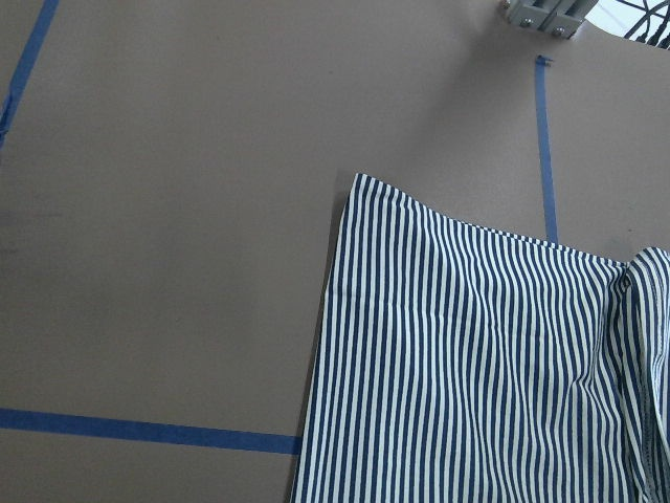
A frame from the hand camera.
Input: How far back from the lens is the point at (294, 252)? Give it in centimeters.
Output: 32.9 centimeters.
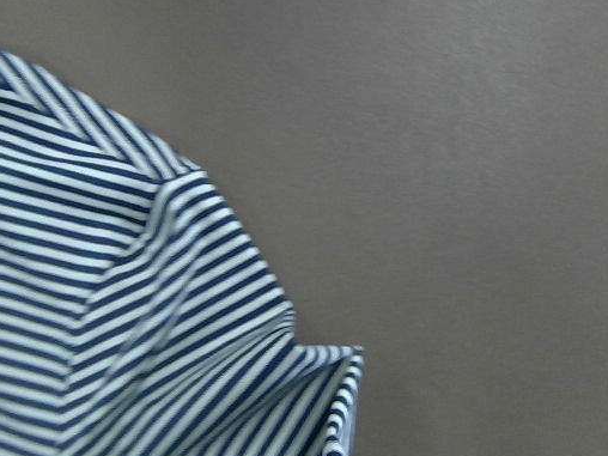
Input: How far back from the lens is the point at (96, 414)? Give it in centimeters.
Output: 20.1 centimeters.
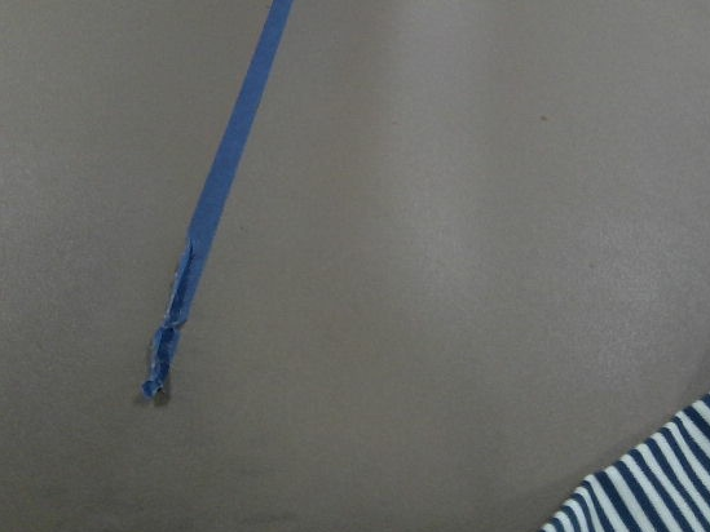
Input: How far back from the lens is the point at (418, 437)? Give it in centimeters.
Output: 17.6 centimeters.
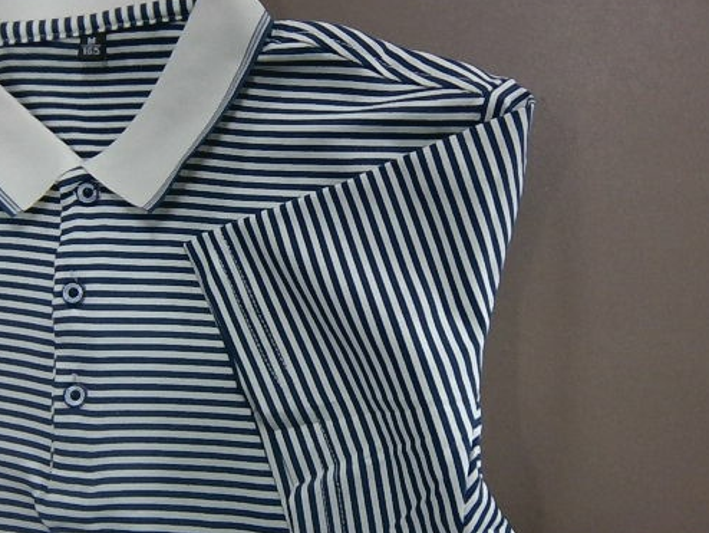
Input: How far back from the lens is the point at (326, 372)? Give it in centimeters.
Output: 30.6 centimeters.
